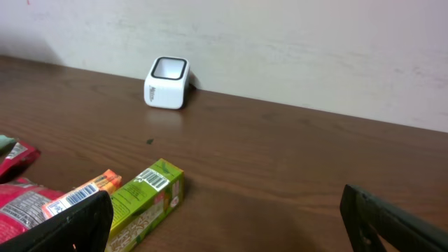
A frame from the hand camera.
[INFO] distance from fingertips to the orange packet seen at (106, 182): 19.4 cm.
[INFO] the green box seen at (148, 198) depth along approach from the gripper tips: 10.4 cm.
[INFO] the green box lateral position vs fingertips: Left: 7.4 cm.
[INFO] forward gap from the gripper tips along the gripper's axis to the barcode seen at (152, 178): 13.1 cm.
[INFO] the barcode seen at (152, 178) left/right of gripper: Left.
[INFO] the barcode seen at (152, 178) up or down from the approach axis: Down.
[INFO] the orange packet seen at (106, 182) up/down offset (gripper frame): Down: 8.5 cm.
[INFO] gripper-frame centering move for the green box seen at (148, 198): Left: 7.4 cm, then down: 9.0 cm.
